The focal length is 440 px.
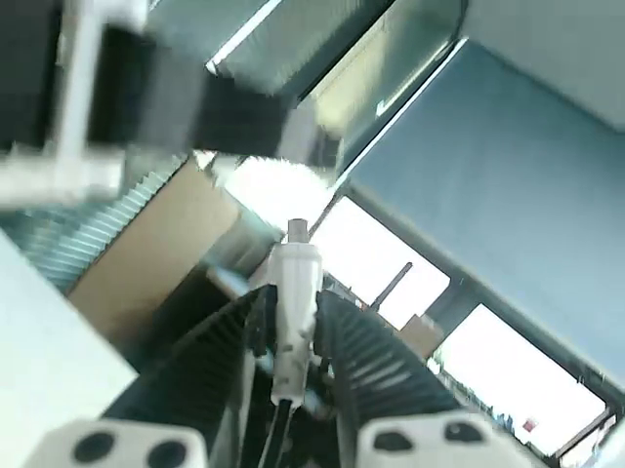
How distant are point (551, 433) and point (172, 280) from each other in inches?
74.56

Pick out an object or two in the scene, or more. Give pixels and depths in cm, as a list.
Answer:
- white two-prong plug [294, 283]: 12.3 cm

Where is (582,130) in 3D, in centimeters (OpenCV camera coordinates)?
(118.1, -42.1, 191.0)

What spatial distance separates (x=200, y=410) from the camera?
0.084 meters

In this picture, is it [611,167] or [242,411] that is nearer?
[242,411]

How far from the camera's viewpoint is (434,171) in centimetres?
201.7

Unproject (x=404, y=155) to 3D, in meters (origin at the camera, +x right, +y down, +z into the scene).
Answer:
(0.450, -0.336, 2.052)

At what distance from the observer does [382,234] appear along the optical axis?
229.7 cm

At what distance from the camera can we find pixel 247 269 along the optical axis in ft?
6.032

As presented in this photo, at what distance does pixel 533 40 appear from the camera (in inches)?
68.41

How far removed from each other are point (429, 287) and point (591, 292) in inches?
27.38

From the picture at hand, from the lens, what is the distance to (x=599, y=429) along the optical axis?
2.019 meters

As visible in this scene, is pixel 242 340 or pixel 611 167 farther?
pixel 611 167

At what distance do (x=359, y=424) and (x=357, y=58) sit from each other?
5.390ft

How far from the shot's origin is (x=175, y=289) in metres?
1.414

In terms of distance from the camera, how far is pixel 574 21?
1528mm

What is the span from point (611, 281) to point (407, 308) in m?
0.876
